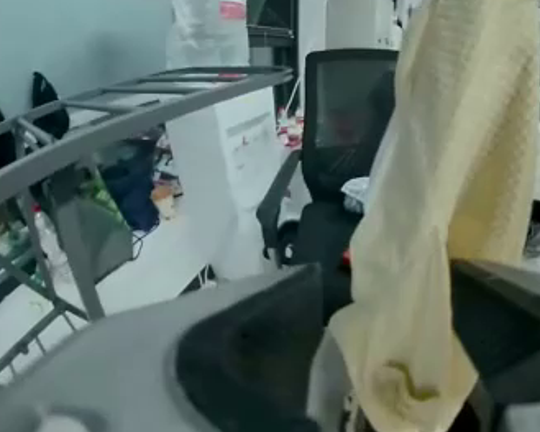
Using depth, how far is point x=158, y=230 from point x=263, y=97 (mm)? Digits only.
634
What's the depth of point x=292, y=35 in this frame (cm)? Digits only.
170.4
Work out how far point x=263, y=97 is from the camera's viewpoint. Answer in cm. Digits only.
86.7
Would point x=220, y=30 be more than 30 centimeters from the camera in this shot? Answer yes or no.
Yes
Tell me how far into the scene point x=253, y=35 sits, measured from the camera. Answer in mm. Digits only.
1413
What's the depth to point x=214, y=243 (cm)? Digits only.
112.5
